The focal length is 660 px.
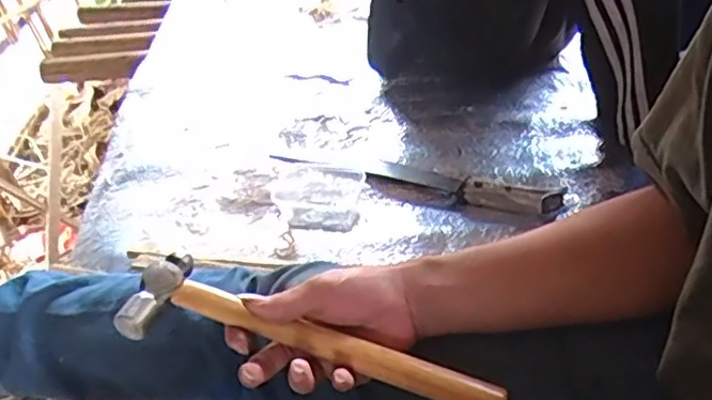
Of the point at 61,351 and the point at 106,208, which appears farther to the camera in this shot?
the point at 106,208

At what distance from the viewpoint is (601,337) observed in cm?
46.7

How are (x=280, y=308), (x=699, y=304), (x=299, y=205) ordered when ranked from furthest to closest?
(x=299, y=205) > (x=280, y=308) > (x=699, y=304)

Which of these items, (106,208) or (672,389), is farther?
(106,208)

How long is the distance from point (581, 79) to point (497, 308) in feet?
2.076

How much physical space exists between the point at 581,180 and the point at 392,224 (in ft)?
0.818

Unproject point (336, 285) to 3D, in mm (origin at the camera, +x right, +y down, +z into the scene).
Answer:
(-14, 60, 461)

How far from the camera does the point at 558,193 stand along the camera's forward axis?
31.30 inches

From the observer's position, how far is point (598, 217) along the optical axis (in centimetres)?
48.3

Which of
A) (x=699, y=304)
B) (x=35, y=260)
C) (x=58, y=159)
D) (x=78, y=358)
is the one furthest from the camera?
(x=58, y=159)

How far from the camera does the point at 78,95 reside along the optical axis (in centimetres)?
194.9

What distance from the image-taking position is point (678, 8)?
701mm

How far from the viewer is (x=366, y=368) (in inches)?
17.71

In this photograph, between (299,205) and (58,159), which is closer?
(299,205)

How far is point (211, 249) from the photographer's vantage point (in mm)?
781

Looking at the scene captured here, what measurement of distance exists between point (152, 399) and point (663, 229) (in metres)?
0.472

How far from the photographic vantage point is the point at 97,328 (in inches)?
25.07

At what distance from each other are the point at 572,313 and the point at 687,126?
0.500ft

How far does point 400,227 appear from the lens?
79.9 cm

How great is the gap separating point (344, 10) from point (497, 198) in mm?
577

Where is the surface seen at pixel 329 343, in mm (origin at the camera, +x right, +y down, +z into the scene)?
(-18, 99, 451)

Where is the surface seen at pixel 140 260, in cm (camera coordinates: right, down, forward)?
(-24.6, 6.9, 75.7)

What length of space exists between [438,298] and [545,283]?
3.13 inches
